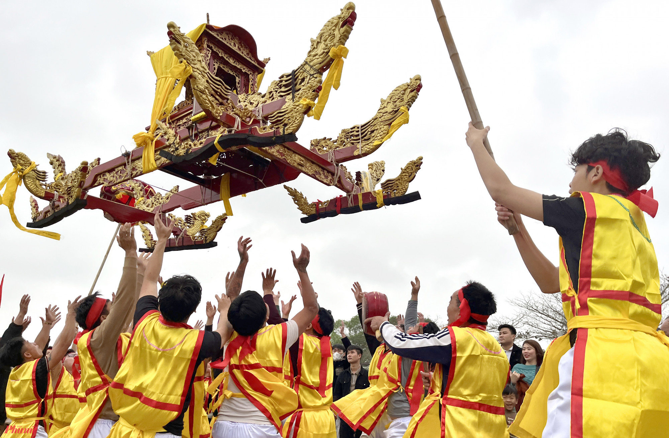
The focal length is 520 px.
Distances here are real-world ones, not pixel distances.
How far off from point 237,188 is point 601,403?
15.5ft

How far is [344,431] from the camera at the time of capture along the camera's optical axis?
6.25 meters

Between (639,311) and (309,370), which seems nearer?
(639,311)

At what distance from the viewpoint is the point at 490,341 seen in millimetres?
3133

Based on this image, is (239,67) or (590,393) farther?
(239,67)

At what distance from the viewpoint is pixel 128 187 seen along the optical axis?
6238 mm

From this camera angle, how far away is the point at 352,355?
6.88m

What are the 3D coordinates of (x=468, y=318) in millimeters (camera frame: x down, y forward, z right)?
(619, 3227, 831)

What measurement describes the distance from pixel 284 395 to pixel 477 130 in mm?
2275

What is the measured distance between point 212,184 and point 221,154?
678 millimetres

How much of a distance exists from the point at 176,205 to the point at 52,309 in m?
1.89

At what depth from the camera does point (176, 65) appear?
4.41 metres

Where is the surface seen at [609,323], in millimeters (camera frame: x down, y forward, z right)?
(314, 1559, 826)

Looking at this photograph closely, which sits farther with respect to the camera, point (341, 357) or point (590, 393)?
point (341, 357)

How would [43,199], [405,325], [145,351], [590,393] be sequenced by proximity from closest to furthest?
[590,393]
[145,351]
[405,325]
[43,199]

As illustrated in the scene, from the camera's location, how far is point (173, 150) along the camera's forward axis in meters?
4.67

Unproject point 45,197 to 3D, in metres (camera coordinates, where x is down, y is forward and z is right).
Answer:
(-0.25, 5.93, -3.30)

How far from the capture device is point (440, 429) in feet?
9.82

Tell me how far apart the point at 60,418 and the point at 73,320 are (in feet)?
3.64

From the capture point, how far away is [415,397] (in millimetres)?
4168

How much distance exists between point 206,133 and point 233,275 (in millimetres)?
1528

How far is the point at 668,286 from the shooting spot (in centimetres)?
1545

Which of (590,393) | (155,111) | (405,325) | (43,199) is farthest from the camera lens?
(43,199)
